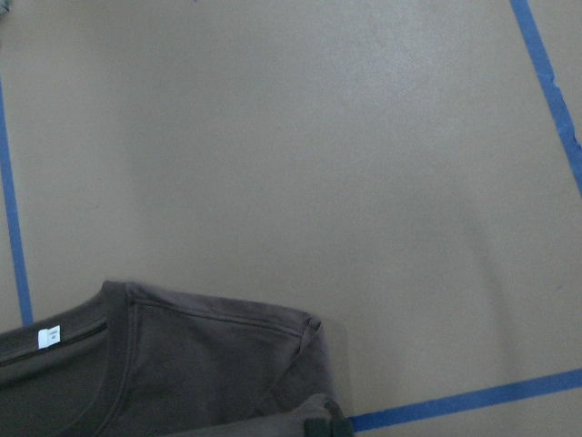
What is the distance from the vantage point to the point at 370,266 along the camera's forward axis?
27.4 centimetres

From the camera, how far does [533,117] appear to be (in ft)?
0.875

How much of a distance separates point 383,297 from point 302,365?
6.9cm

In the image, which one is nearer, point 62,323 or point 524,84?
point 524,84

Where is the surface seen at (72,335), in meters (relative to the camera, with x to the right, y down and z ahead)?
(-0.162, 0.087, 0.309)

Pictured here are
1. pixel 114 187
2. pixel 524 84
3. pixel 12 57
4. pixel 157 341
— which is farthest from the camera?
pixel 12 57

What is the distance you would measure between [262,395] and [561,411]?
17.9 centimetres

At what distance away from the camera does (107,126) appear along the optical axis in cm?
32.7

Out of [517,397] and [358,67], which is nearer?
[517,397]

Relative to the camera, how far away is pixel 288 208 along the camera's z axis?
0.290 metres

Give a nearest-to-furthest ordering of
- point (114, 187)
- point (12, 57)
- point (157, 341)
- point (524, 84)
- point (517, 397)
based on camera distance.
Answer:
point (517, 397)
point (524, 84)
point (157, 341)
point (114, 187)
point (12, 57)

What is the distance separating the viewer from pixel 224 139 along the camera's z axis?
1.005 feet

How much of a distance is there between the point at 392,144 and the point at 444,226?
0.064 meters

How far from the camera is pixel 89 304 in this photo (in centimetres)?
31.0

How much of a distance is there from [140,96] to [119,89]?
2.0 centimetres

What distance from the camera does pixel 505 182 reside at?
26.5cm

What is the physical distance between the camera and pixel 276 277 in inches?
11.25

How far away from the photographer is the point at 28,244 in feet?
1.074

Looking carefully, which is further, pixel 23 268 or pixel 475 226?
pixel 23 268

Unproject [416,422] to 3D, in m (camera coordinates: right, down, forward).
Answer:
(0.076, 0.126, 0.256)

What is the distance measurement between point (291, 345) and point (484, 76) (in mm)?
217

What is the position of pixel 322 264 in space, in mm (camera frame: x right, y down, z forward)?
(20, 32, 281)

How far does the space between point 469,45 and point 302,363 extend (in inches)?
9.37
